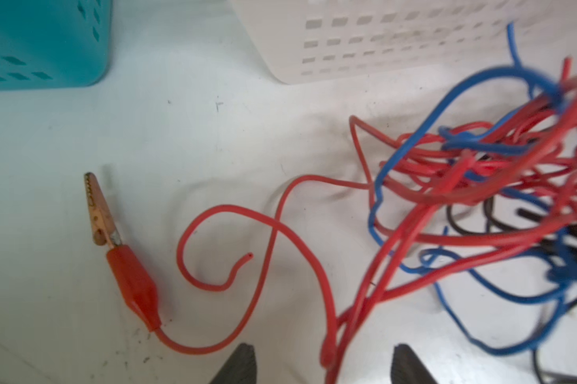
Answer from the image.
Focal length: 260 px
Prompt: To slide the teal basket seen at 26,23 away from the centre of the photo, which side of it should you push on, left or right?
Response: right

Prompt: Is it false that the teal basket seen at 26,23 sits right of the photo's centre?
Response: yes

